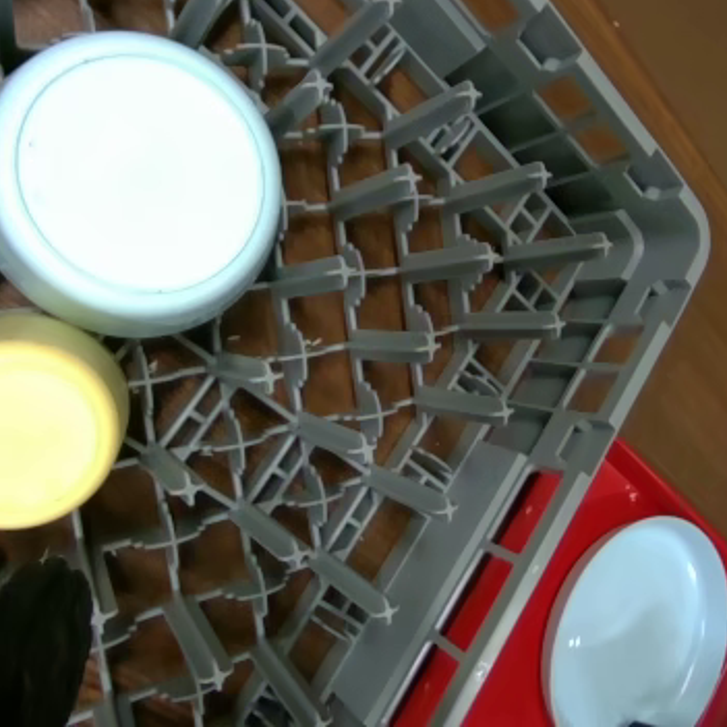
In a left-to-right mirrored copy of this picture, which half holds the upturned blue bowl at pixel (125, 179): right or left? Return JSON.
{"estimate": "right"}
In a right-to-left scan of the image, is the yellow cup met after or before the midpoint? Return JSON.
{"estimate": "after"}
If the left half of the photo were blacked out, could you still see the yellow cup? Return JSON.
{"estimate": "no"}
Of the left or right border of the picture, which does the upturned blue bowl at pixel (125, 179) sit away from? Return JSON.
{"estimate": "right"}
